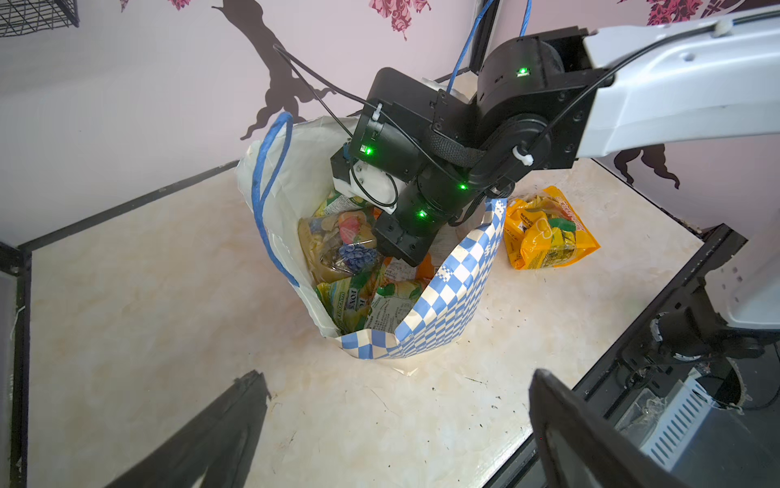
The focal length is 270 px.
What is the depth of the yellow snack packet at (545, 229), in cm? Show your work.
Actual size ~ 12.4 cm
Opposite edges: (533, 198), (559, 266)
Size in pixels = sqrt((559 - 533)**2 + (266 - 198)**2) = 73 px
Depth = focal length * actual size / size in pixels = 270 * 12.4 / 73 = 45.9 cm
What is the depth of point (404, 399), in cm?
40.3
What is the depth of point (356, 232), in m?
0.39
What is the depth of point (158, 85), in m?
0.49
